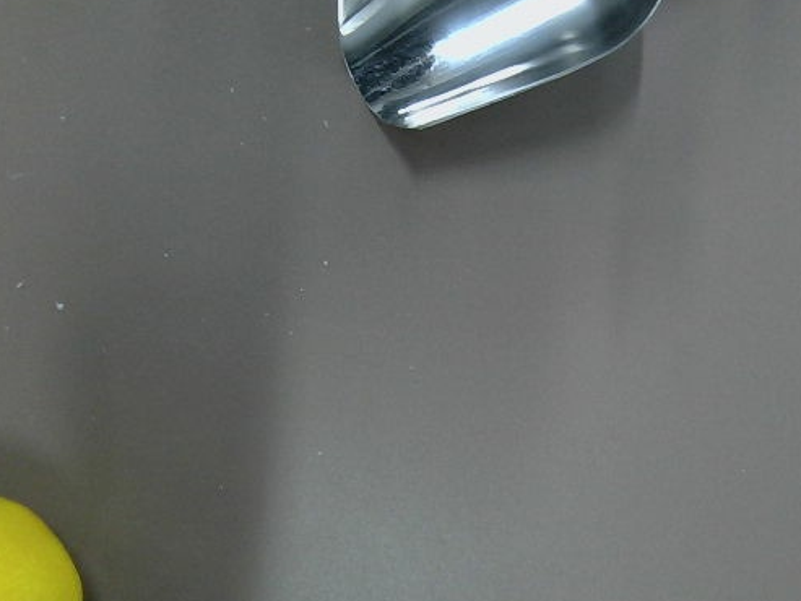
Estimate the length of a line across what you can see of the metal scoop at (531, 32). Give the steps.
Real span ~ 12.6 cm
Opposite edges: (340, 32), (636, 32)
Span in pixels = 636 - 340 = 296 px
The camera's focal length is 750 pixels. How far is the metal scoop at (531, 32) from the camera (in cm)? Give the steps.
Depth = focal length * real span / span in pixels = 750 * 12.6 / 296 = 31.9 cm
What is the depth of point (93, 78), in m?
0.331
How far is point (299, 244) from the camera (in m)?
0.338
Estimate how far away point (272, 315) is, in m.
0.339
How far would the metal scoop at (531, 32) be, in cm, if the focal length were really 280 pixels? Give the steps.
Depth = focal length * real span / span in pixels = 280 * 12.6 / 296 = 11.9 cm
